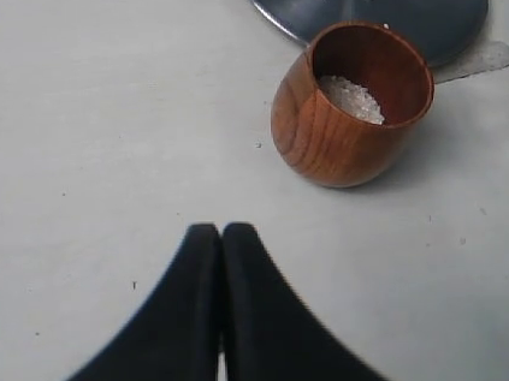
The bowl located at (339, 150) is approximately 6.9 centimetres in width.
